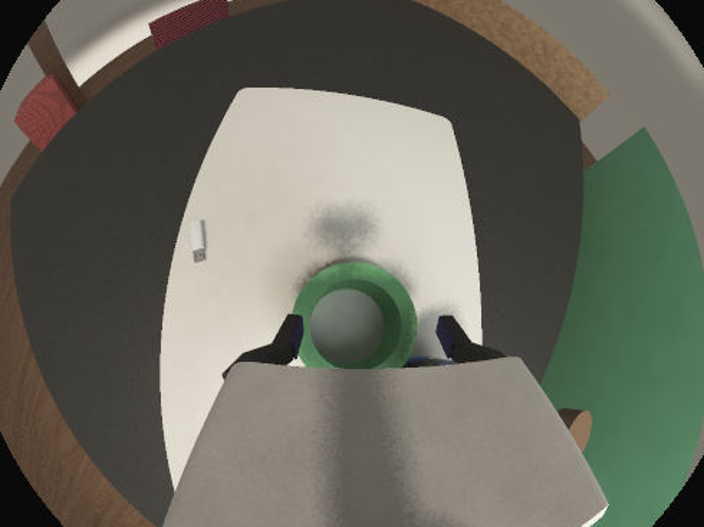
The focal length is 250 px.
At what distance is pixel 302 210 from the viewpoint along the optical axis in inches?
10.42

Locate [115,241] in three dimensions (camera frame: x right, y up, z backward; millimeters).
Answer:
(-304, 27, -212)

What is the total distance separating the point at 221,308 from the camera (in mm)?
222

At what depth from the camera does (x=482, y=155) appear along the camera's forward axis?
0.351m

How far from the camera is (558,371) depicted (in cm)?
41.4

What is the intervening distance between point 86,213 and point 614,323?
1.032 m

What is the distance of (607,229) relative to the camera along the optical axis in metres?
0.490

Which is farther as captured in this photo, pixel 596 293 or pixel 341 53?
pixel 596 293

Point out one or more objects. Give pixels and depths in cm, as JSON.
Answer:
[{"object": "plug", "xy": [197, 240], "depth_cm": 22.5}]

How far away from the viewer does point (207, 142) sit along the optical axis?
0.270m

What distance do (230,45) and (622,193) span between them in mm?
1249

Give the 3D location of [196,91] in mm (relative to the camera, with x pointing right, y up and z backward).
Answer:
(-274, 298, -294)

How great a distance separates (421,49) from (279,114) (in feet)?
1.511

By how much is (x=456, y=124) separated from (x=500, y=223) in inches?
7.77

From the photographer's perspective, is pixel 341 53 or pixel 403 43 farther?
pixel 403 43

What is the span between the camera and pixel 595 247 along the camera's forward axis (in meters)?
0.515

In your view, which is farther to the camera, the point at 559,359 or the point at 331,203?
the point at 559,359

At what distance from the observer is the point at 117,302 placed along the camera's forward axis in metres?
0.196
